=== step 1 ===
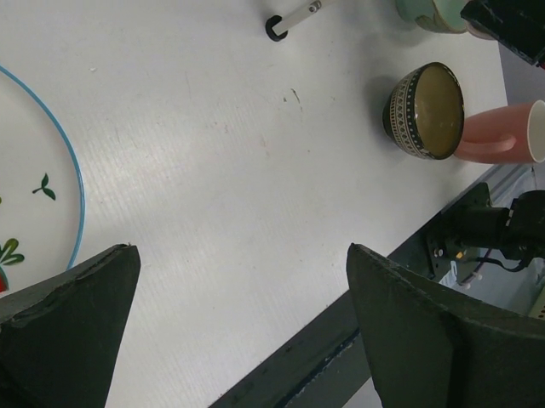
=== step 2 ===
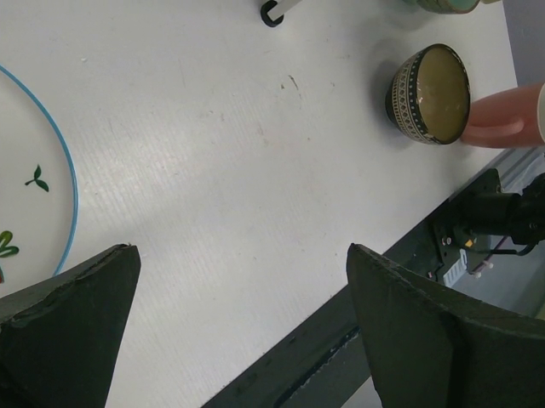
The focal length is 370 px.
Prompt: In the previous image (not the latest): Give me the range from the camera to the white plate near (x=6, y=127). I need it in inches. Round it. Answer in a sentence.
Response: The z-distance from the camera to the white plate near (x=6, y=127) is 9 inches.

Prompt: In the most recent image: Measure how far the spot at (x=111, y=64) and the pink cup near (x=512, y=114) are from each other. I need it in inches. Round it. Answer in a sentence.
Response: The 3D distance between the spot at (x=111, y=64) and the pink cup near (x=512, y=114) comes to 19 inches.

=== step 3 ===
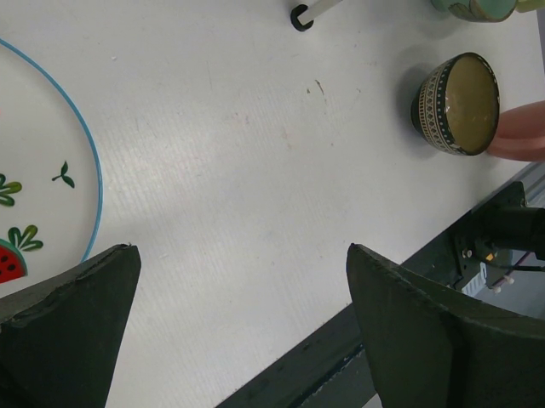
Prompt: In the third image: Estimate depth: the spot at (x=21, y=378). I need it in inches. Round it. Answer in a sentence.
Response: The camera's distance to the spot at (x=21, y=378) comes out to 3 inches.

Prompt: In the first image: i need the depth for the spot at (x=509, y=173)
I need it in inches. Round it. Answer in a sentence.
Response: In camera coordinates, the spot at (x=509, y=173) has a depth of 28 inches.

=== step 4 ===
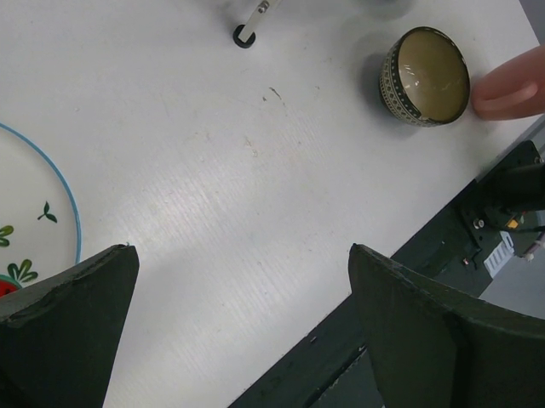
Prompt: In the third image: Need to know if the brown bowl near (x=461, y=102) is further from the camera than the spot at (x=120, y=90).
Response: yes

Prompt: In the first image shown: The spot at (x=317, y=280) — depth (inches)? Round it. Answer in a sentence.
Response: The z-distance from the camera to the spot at (x=317, y=280) is 16 inches.

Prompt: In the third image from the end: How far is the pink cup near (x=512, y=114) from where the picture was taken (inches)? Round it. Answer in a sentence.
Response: The distance between the lens and the pink cup near (x=512, y=114) is 19 inches.

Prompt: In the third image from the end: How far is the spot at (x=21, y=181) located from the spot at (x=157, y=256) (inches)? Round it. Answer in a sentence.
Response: The distance from the spot at (x=21, y=181) to the spot at (x=157, y=256) is 5 inches.

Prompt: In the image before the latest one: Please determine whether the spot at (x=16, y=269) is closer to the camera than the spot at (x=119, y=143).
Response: yes

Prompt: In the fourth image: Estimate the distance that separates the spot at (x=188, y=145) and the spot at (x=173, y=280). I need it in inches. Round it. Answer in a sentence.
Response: distance from the spot at (x=188, y=145) to the spot at (x=173, y=280) is roughly 5 inches

